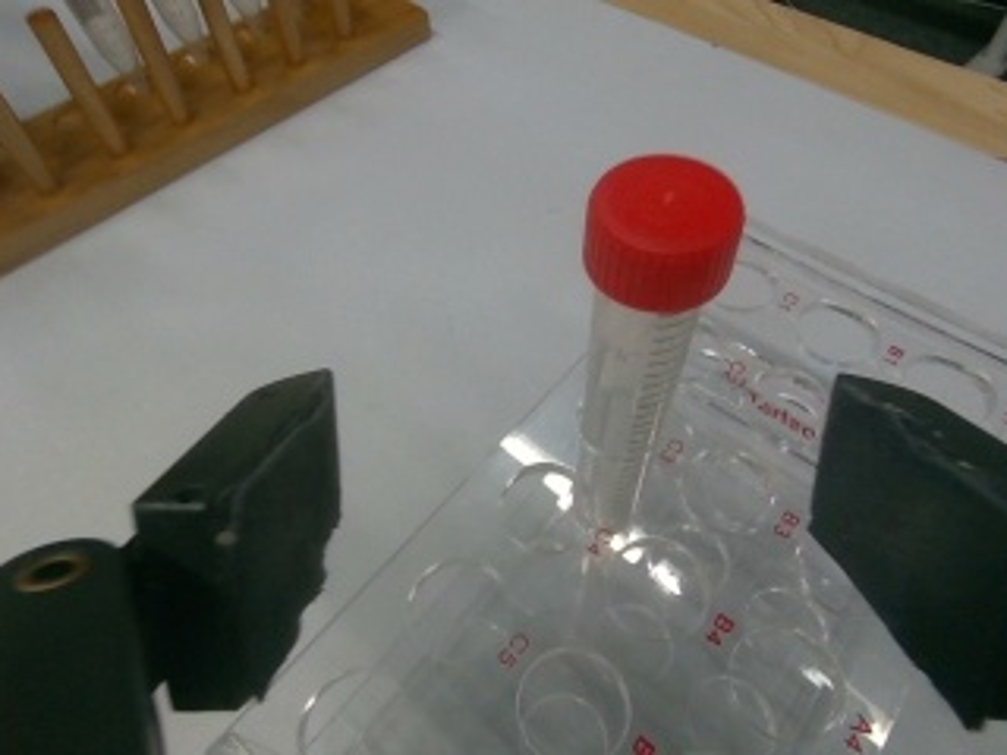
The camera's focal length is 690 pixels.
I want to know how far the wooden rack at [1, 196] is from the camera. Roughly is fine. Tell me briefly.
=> It's 268 millimeters away.
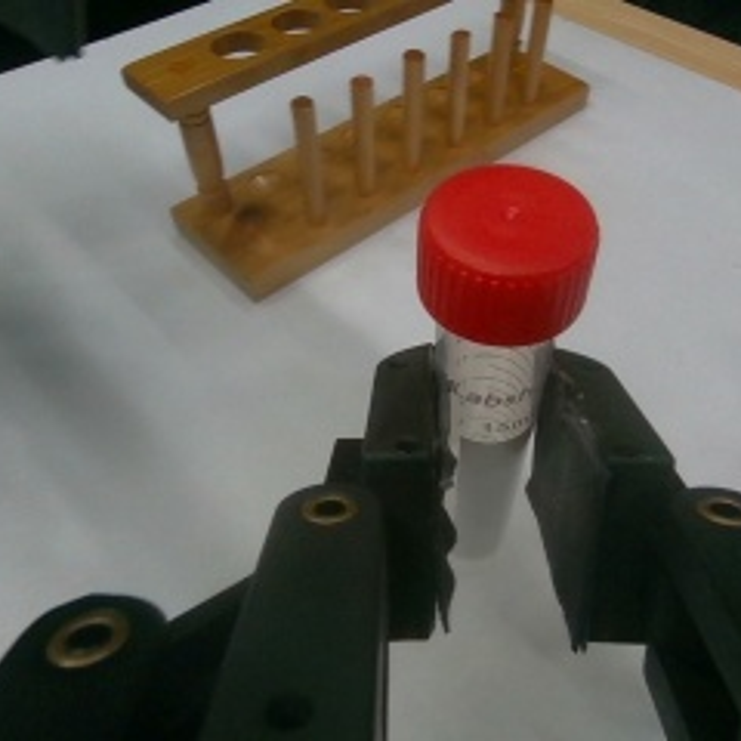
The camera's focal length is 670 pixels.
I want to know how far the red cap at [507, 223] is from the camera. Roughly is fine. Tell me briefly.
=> It's 62 millimeters away.
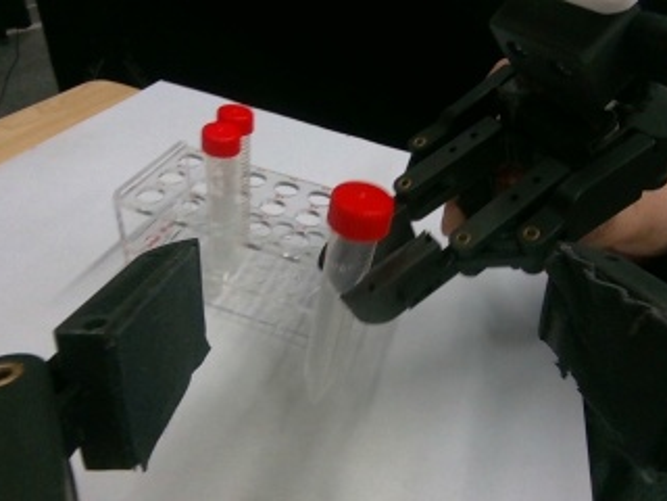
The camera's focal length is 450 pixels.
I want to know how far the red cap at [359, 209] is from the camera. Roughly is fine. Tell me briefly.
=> It's 144 millimeters away.
